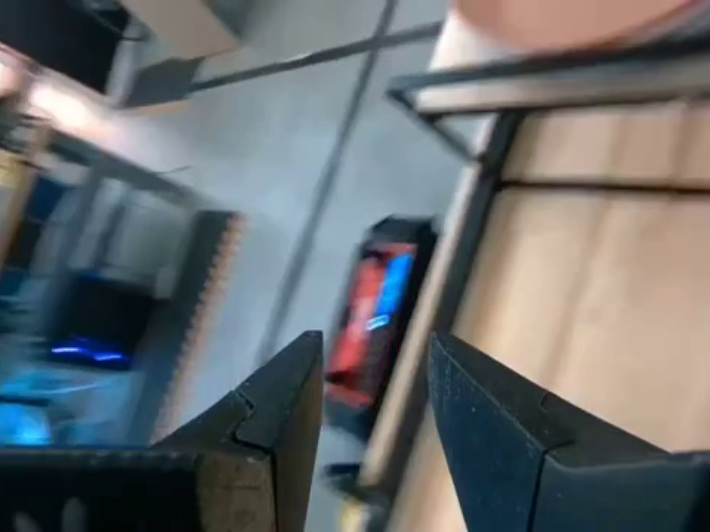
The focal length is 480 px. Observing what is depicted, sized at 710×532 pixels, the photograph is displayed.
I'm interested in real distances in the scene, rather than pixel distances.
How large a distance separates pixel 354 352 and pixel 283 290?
0.978m

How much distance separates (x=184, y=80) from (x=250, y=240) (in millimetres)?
1976

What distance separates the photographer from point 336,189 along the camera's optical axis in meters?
2.009

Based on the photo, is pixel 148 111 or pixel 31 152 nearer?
pixel 31 152

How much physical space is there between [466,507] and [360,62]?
2.310 m

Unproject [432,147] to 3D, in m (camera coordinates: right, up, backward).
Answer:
(0.274, 0.422, -1.713)

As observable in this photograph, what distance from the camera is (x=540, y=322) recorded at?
392 mm

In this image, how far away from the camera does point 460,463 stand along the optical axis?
0.086 meters

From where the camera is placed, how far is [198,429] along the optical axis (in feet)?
0.201

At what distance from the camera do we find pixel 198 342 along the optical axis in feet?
7.729

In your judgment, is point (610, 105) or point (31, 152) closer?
point (610, 105)

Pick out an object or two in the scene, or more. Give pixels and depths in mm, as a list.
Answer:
- shelf [602,74]: 260 mm

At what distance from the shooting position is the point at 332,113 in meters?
2.203

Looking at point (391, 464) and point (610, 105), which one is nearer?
point (610, 105)

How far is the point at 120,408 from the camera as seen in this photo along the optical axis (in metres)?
2.692

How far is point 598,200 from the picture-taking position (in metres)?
0.391

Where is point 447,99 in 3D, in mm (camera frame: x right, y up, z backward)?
(63, 114, -332)

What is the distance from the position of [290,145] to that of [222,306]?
2.815ft
